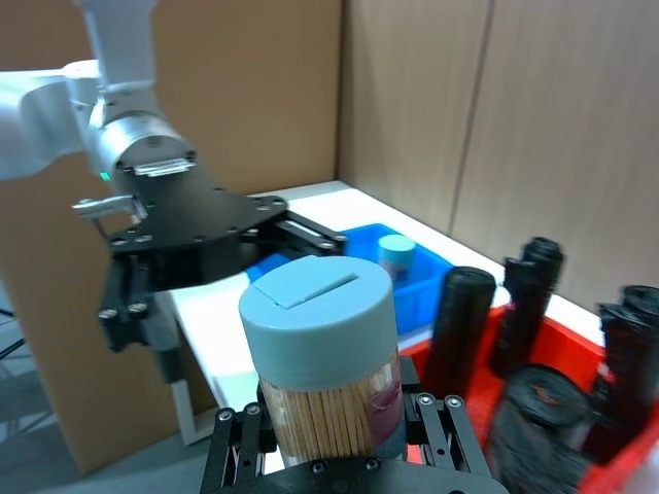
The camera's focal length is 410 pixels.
1. Between the spot at (290, 324) and the spot at (354, 270), which is further from where the shot was taken?
(A) the spot at (354, 270) (B) the spot at (290, 324)
A
2. Which of the black rolls seen at (461, 322) and the spot at (37, 437) is at the greater distance from the camera?
(A) the spot at (37, 437) (B) the black rolls seen at (461, 322)
A
3. What is the distance between the camera and the spot at (214, 260)?
(A) 7.5 inches (B) 3.8 inches
A
4. Find which of the spot at (276, 25) and the spot at (368, 454) lies farther from the camera.
(A) the spot at (276, 25) (B) the spot at (368, 454)
A
5. the camera and the spot at (387, 140) more than 70 inches apart?
(A) No (B) Yes
A
